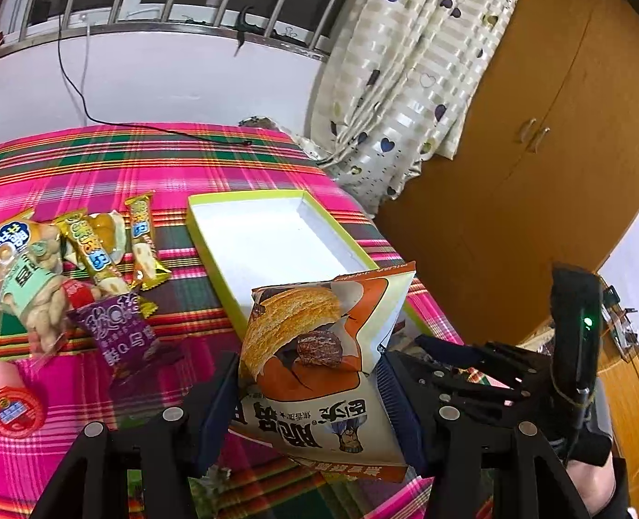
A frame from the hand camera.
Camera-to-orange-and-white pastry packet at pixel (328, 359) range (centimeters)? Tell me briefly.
9.7 centimetres from the camera.
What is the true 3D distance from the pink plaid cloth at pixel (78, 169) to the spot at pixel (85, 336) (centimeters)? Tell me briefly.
That's roughly 28.0 centimetres.
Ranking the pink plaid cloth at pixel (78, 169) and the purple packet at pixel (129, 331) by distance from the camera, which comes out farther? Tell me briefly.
I'd go with the pink plaid cloth.
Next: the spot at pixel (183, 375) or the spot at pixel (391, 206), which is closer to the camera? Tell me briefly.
The spot at pixel (183, 375) is in front.
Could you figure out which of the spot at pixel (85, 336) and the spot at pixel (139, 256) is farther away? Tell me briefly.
The farther one is the spot at pixel (139, 256).
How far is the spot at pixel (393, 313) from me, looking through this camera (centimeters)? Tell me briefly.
11.1 centimetres from the camera.
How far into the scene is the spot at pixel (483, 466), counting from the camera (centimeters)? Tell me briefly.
Approximately 5.4 centimetres.
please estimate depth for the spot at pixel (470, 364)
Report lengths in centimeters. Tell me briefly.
About 19.5 centimetres from the camera.
